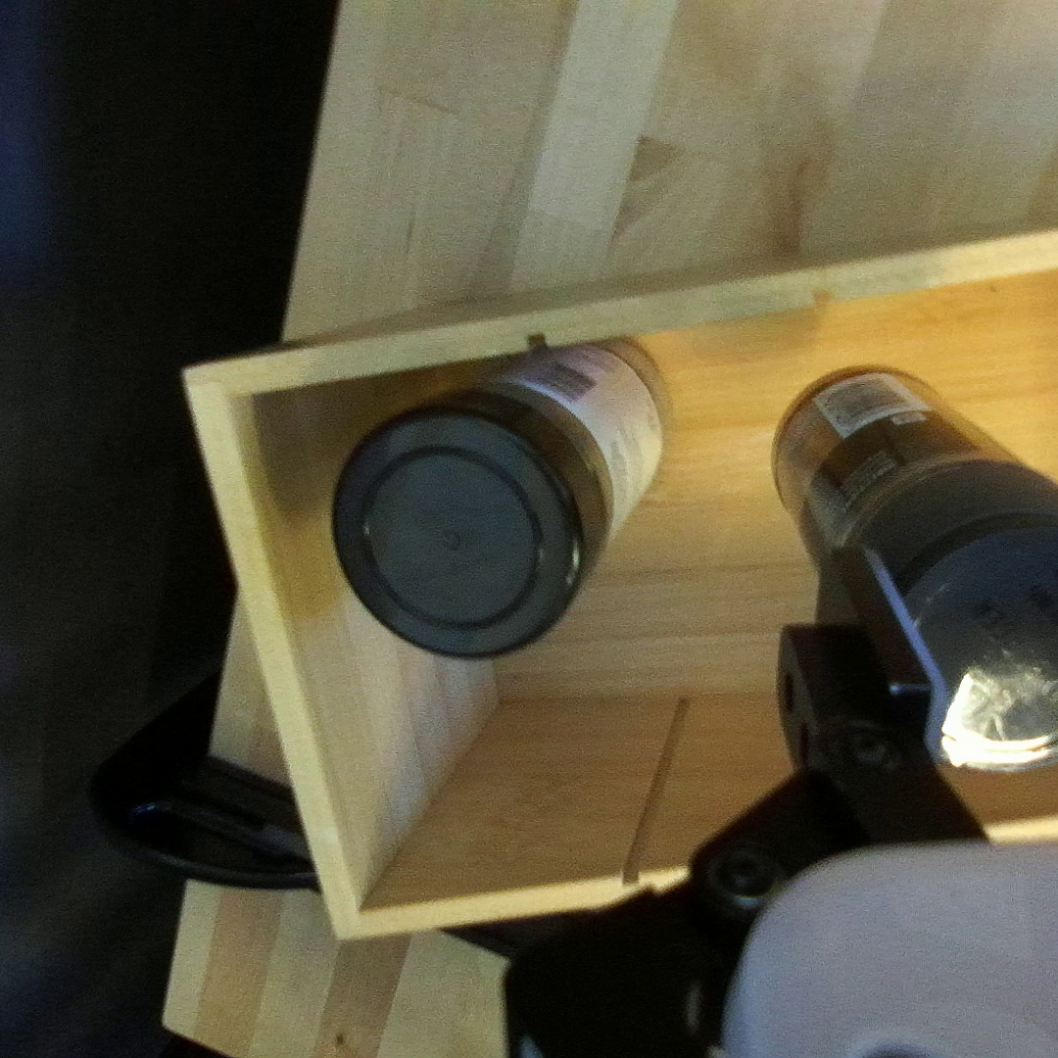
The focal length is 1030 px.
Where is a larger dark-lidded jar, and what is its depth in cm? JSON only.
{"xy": [495, 483], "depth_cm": 20.7}
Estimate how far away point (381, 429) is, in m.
0.209
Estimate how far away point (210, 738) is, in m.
0.426
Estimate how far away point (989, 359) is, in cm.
29.8
